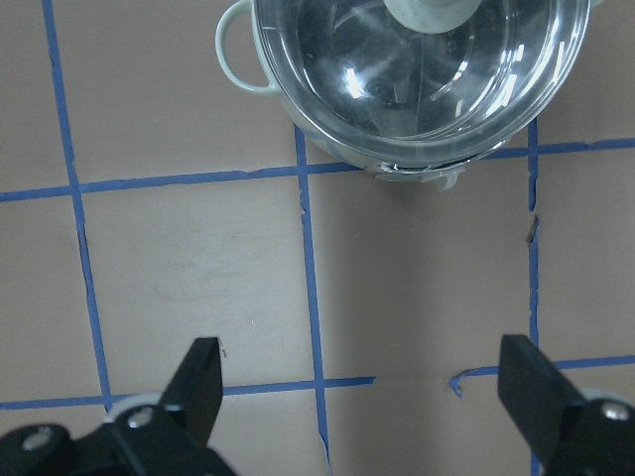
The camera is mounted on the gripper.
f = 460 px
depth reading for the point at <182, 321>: 0.513 m
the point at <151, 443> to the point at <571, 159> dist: 0.507 m
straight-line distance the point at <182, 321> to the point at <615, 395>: 0.493 m
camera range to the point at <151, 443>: 0.091 m
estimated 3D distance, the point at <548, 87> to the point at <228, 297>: 0.364 m
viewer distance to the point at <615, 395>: 0.522 m
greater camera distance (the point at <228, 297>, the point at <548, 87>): the point at <228, 297>
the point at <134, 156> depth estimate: 0.487 m
